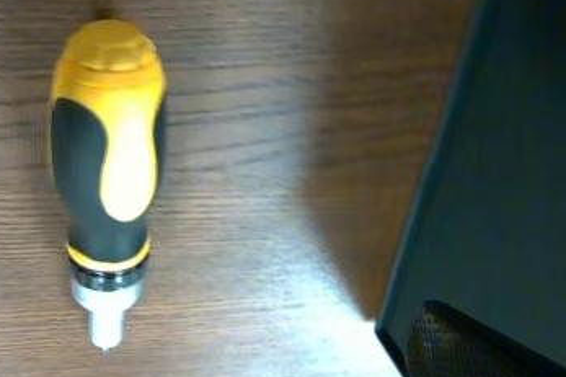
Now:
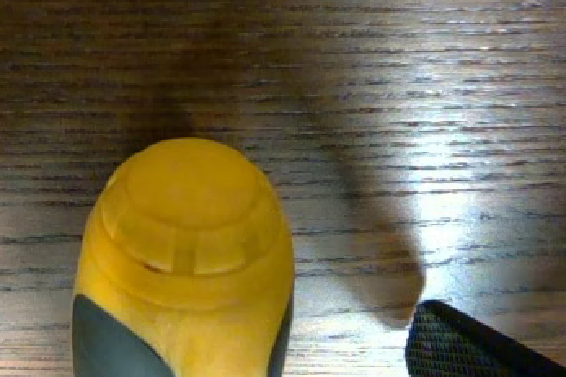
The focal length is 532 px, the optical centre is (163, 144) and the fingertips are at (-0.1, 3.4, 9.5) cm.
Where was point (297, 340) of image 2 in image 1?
[184, 171]
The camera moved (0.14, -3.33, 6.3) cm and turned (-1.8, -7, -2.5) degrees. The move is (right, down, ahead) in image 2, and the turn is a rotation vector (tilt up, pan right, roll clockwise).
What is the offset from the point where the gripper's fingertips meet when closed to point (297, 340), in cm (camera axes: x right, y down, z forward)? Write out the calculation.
In image 1: (184, 171)
Lens distortion: small
Without the rotation = (184, 171) rotated by (1.8, 7, 2.5) degrees = (249, 157)
Parallax in y = 157 − 340 = -183 px
Pixels from centre = 157 − 144 = 13 px
Depth = (focal length × move down − pixels from centre × move ahead) / parallax = (532 × (-3.33) − 13 × 6.3) / (-183) = (-1771.56 − 81.9) / (-183) = -1853.46 / (-183) = 10.1 cm
Right of the camera = (x − centre x) × depth / focal length = (297 − 163) × 10.1 / 532 = 2.5 cm
Down from the camera = (y − centre y) × depth / focal length = (340 − 144) × 10.1 / 532 = 3.7 cm
From the fingertips = (right, down, depth) − fingertips = (2.5, 3.7, 10.1) − (-0.1, 3.4, 9.5) = (2.6, 0.3, 0.6) cm
Between the fingers? maybe
